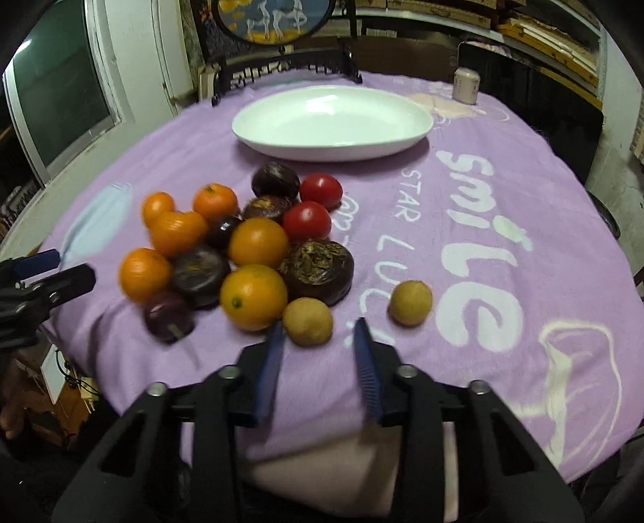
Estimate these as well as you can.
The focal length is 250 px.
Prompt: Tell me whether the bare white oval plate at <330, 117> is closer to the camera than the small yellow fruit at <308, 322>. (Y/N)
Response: N.

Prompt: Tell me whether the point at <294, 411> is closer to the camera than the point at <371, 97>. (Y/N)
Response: Y.

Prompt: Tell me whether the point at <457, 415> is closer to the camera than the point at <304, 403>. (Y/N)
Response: Y.

